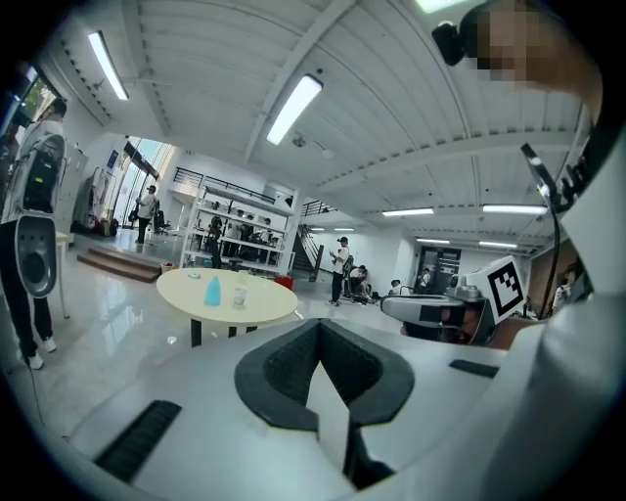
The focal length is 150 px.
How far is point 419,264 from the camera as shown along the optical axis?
5.262 metres

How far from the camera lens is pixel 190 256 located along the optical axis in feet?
7.907

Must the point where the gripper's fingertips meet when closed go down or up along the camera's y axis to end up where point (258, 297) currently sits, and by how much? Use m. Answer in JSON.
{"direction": "down", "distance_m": 0.277}

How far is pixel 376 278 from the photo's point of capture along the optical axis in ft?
16.851

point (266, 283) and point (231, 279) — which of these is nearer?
point (231, 279)

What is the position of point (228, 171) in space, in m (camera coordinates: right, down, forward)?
(-4.588, -4.022, 6.529)

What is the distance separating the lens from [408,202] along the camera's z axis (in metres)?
3.191

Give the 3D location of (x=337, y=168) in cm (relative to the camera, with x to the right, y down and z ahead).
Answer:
(44.0, -161.9, 275.8)

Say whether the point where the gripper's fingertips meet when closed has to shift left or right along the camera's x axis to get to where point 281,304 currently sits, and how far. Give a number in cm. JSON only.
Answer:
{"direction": "left", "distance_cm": 23.5}

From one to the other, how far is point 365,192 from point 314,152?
1660mm

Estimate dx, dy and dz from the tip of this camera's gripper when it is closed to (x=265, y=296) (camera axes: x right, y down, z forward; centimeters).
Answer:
(-36.7, 28.4, 87.7)

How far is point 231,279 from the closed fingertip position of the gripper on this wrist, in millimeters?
1268

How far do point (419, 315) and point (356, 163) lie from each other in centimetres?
288.5

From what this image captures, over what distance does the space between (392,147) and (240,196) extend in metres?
2.658

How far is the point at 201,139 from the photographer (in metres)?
2.153

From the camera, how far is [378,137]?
1.687 metres

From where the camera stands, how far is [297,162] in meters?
2.845

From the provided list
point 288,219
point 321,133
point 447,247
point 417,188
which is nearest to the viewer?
point 321,133

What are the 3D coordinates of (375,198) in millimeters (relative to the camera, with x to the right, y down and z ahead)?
(1525, -1308, 3563)

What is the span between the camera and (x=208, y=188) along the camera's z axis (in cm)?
228.1

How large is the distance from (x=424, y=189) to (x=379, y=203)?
141.6 centimetres

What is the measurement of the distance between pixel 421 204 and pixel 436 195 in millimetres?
621

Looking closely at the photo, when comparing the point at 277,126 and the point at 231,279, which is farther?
the point at 277,126

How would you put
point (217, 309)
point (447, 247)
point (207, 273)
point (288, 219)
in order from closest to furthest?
point (217, 309)
point (207, 273)
point (288, 219)
point (447, 247)

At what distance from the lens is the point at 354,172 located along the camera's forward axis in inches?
105.42

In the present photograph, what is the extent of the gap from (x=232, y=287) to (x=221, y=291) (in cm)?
12.9

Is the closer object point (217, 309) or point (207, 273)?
point (217, 309)
